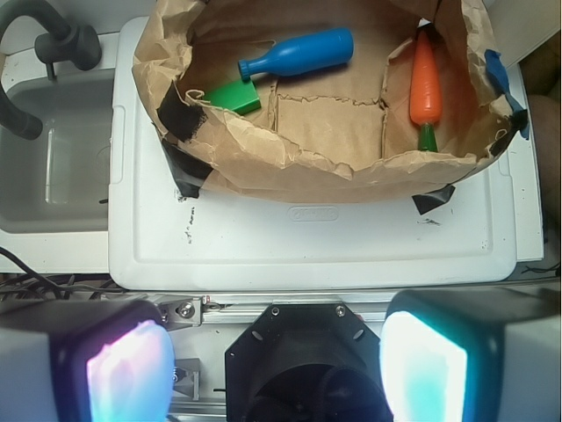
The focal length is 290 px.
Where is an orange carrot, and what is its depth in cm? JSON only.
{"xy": [425, 83], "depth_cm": 26.8}
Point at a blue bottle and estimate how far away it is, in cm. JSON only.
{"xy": [299, 55], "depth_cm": 26.5}
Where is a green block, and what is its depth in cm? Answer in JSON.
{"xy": [233, 96], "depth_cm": 27.6}
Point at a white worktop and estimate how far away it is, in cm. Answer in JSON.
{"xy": [307, 251], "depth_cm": 28.1}
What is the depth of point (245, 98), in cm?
27.6
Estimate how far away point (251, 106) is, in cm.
28.1
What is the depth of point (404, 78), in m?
0.285
